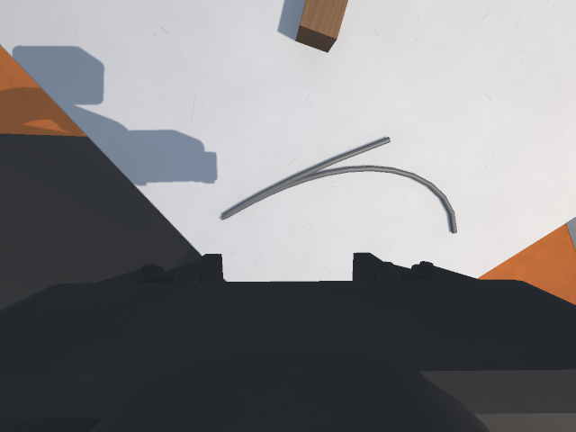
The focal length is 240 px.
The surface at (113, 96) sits 26 centimeters from the camera.
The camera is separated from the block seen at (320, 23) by 22 centimeters.
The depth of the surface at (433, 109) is 29 centimeters.
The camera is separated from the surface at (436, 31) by 26 centimeters.
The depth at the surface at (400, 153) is 30 centimeters.
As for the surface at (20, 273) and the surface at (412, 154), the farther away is the surface at (20, 273).
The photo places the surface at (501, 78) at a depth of 28 centimeters.
